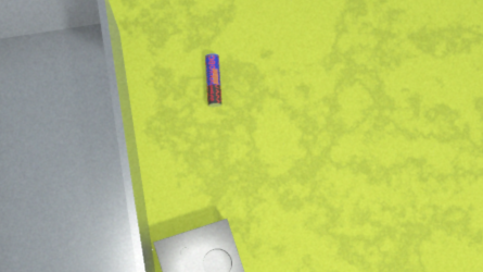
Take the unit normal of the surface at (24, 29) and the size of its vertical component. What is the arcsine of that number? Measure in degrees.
1 degree
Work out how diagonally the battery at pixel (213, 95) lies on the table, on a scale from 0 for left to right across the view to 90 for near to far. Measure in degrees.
86 degrees
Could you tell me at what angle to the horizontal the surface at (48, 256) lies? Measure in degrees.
0 degrees
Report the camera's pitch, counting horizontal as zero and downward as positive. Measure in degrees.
77 degrees
